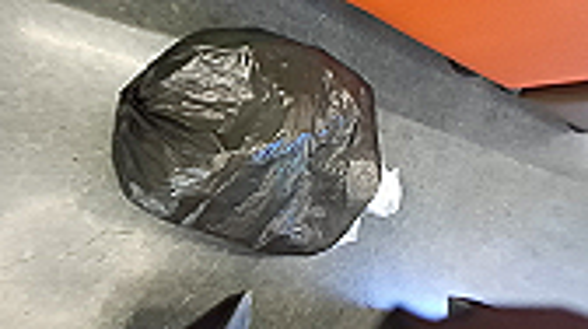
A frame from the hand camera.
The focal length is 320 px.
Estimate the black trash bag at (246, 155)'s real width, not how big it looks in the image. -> About 0.320 m, judging by the image.
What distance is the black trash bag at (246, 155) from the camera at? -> The depth is 0.339 m.
